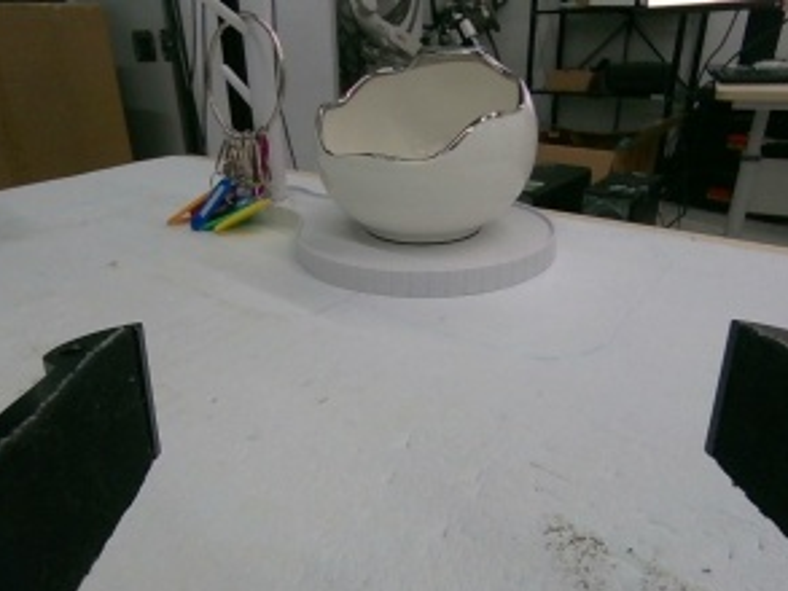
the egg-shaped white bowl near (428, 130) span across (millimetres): 124
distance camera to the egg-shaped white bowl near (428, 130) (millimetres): 396
